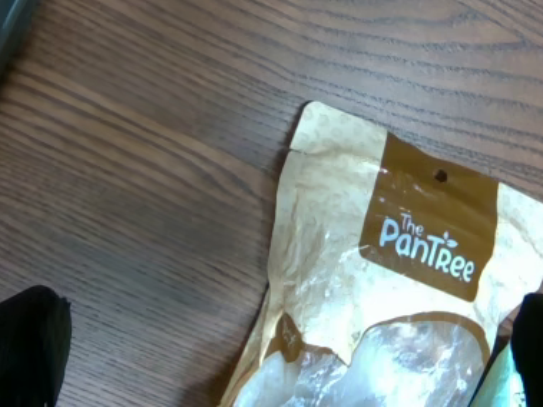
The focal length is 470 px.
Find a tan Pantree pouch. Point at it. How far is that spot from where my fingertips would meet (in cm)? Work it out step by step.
Where the fingertips would meet: pixel (279, 315), depth ≈ 9.5 cm
Tan Pantree pouch: pixel (413, 242), depth ≈ 21.4 cm
Forward = object depth - fingertip depth = 21.4 - 9.5 = 11.9 cm
Right of the fingertips ≈ 6.0 cm
Down from the fingertips ≈ 0.9 cm
Distance = sqrt(forward^2 + right^2 + down^2) = sqrt(11.9^2 + 6.0^2 + 0.9^2) = 13.4 cm
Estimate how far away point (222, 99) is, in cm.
23.2
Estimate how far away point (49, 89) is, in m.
0.224
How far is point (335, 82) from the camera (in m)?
0.236
